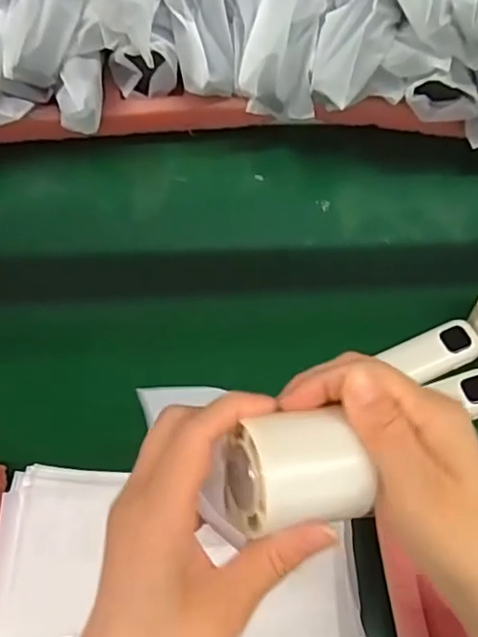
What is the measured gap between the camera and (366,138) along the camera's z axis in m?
0.677

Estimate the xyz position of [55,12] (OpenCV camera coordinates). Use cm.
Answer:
(-17.7, -29.4, 59.2)

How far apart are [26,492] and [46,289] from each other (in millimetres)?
300

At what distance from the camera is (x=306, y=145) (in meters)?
0.681

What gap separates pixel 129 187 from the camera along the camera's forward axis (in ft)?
2.285

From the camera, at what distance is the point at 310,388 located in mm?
249

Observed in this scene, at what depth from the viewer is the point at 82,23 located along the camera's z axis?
602mm

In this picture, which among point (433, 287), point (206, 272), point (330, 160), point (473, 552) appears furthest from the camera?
point (330, 160)

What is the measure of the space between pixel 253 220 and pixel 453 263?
278 millimetres

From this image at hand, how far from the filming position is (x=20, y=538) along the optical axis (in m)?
0.386

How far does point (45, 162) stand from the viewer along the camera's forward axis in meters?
0.655

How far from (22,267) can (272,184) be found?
1.027ft

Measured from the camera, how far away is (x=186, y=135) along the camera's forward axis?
2.161 ft

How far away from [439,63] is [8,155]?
458 mm

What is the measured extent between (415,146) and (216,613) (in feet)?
1.959

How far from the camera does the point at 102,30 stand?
58.9 cm

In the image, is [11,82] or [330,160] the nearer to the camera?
[11,82]

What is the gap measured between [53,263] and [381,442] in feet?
1.695

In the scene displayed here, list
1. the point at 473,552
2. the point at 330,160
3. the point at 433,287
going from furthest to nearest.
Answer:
the point at 330,160
the point at 433,287
the point at 473,552

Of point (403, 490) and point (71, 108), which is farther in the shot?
point (71, 108)

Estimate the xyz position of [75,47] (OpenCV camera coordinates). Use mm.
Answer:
(-162, -268, 605)

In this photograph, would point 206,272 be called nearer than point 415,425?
No

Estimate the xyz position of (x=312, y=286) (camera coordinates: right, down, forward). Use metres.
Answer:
(0.078, -0.031, 0.595)
